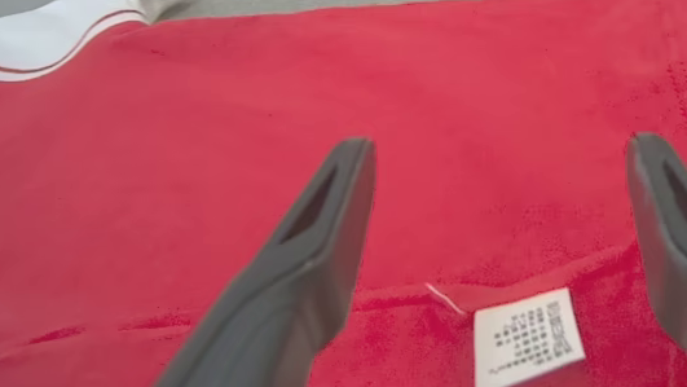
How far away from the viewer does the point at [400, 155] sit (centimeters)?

24.1 cm

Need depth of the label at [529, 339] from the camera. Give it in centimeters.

16.5 cm

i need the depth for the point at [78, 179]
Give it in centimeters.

30.5 cm

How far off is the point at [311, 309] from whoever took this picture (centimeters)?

8.9 cm

